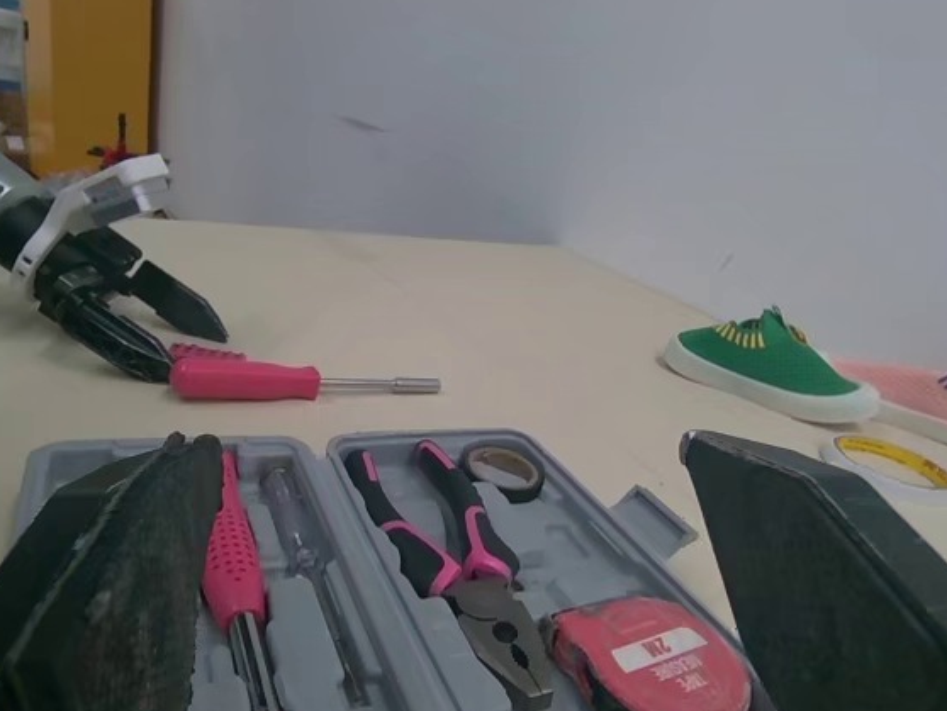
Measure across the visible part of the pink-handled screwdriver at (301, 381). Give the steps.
Actual size ≈ 17.5 cm
Edges: (170, 376), (440, 388)
Size in the image = √((440 − 170)² + (388 − 376)²) = 270 px
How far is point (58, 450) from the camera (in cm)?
27.6
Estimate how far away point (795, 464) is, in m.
0.076
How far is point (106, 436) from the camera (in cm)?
33.4
